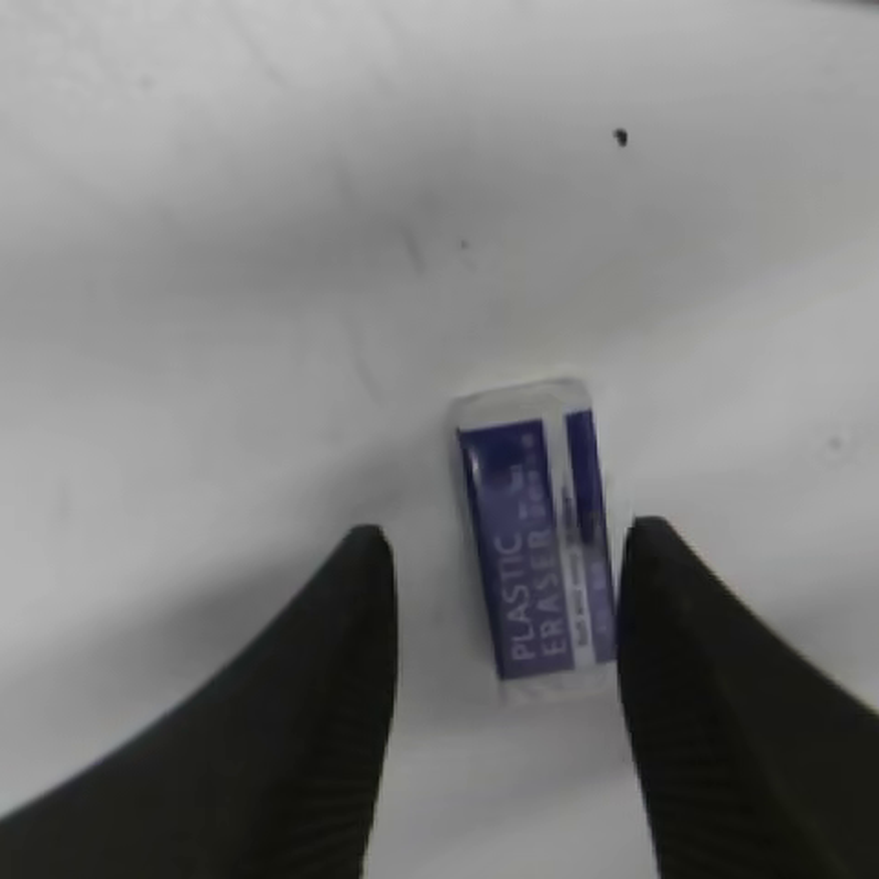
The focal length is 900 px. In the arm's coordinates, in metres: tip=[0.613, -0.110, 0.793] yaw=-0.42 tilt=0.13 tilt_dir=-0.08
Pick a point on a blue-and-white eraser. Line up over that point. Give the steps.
Blue-and-white eraser: at (533, 541)
Spot straight below the gripper: (503, 557)
Gap right in the image ≈ 0.005 m
Gap up in the image ≈ 0.002 m
Image right, in the arm's axes = (cos(yaw), sin(yaw)) = (cos(-0.42), sin(-0.42)) = (0.913, -0.408)
Image up, in the arm's axes = (-sin(yaw), cos(yaw)) = (0.408, 0.913)
Move = gap right × image right + gap up × image up = 0.005 × (0.913, -0.408) + 0.002 × (0.408, 0.913) = (0.005, 0.000) m
Goal = tip + move = (0.613, -0.110) + (0.005, 0.000) = (0.618, -0.110) m
Distance to move = √(0.005² + 0.000²) = 0.005 m
Lined up before the move (within 0.02 m)? 0.005 < 0.02, so yes
